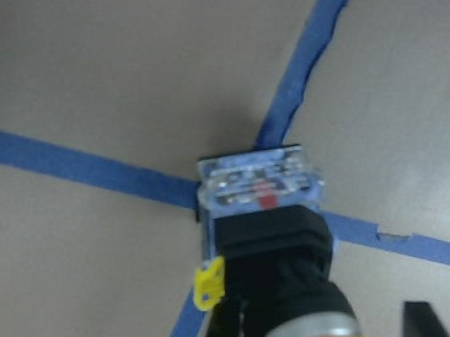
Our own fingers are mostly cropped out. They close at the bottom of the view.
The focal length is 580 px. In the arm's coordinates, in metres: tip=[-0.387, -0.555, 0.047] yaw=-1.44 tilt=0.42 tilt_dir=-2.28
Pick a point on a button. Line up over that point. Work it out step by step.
Button: at (273, 271)
Going straight down, the gripper lands at: (324, 333)
Gap right in the image ≈ -0.012 m
Gap up in the image ≈ 0.022 m
Image right, in the arm's axes = (cos(yaw), sin(yaw)) = (cos(-1.44), sin(-1.44)) = (0.130, -0.991)
Image up, in the arm's axes = (-sin(yaw), cos(yaw)) = (0.991, 0.130)
Move = gap right × image right + gap up × image up = -0.012 × (0.130, -0.991) + 0.022 × (0.991, 0.130) = (0.020, 0.015) m
New position = tip + move = (-0.387, -0.555) + (0.020, 0.015) = (-0.367, -0.540) m
Length of the move = √(0.020² + 0.015²) = 0.025 m
Lined up before the move (within 0.02 m)? 0.025 ≥ 0.02, so no
